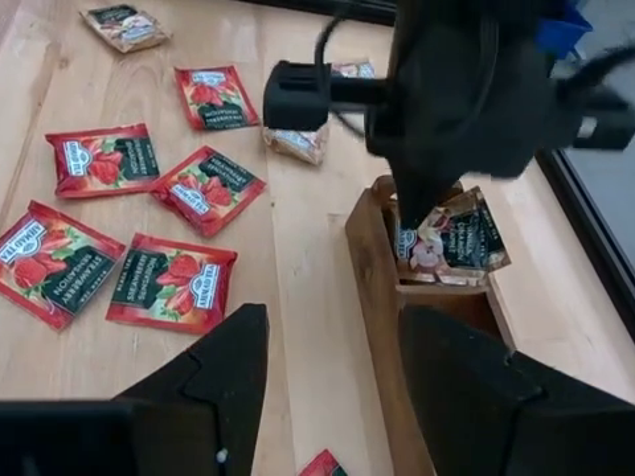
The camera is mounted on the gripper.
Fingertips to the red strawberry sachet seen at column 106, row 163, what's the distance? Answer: 10.8 inches
